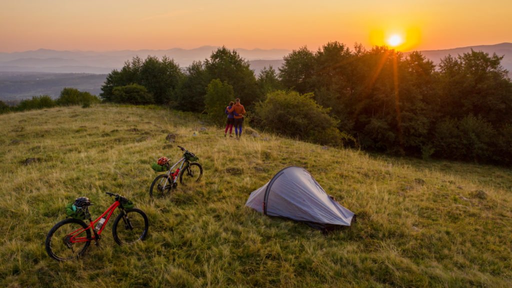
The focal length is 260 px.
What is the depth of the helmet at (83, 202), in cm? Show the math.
Endpoints: (73, 204), (90, 201)
Real span ≈ 33.6 cm
Apparent span = √((90 − 73)² + (204 − 201)²) = 17 px
Depth = focal length × real span / apparent span = 260 × 33.6 / 17 = 513.9 cm
